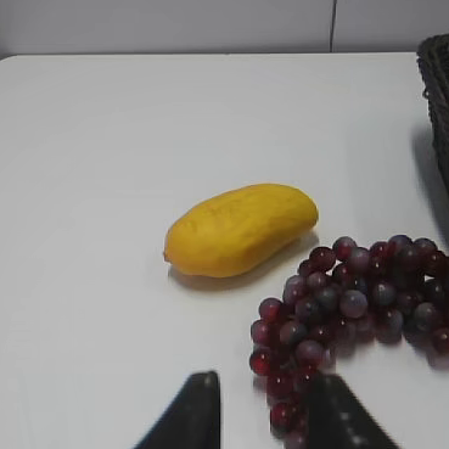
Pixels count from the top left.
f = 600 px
Splitting the image with a vertical line between the yellow-tan fruit at (240, 230) and the grapes at (371, 312), is the yellow-tan fruit at (240, 230) in the left or right part?
=> left
Sliding the yellow-tan fruit at (240, 230) toward the grapes at (371, 312)? Push it right or left, as the camera sees it?
=> right
